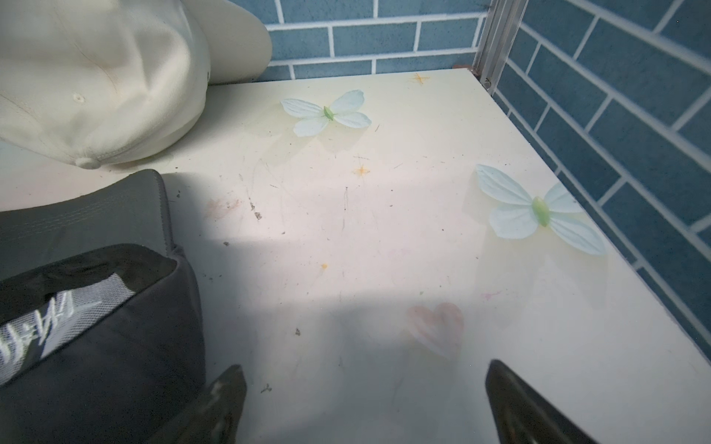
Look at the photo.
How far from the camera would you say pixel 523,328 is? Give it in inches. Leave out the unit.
6.4
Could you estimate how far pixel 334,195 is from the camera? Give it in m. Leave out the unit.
0.226
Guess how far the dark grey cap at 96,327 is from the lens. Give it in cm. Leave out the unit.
8.6
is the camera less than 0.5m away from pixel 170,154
Yep
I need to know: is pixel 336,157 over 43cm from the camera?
Nope
